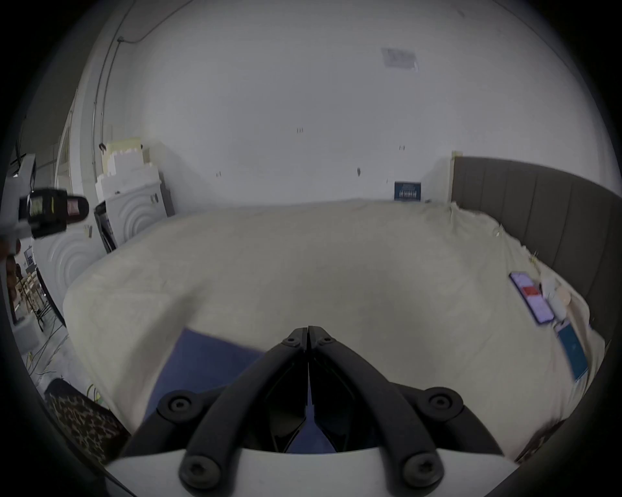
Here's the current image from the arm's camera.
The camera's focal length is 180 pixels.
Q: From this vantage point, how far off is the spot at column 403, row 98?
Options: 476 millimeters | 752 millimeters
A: 752 millimeters
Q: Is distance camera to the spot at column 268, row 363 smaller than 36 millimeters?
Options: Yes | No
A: No
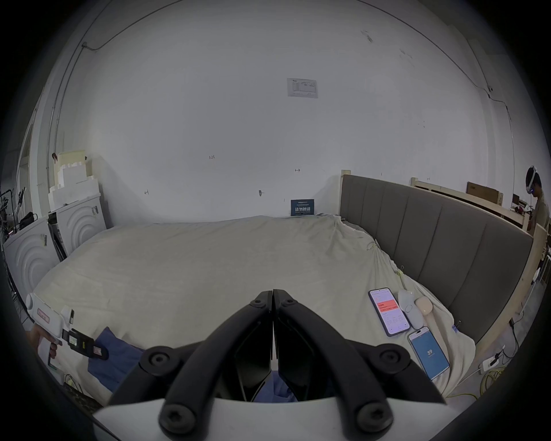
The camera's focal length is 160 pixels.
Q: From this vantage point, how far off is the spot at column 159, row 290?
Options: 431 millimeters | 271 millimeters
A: 431 millimeters
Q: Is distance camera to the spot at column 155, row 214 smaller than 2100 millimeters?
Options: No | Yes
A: Yes
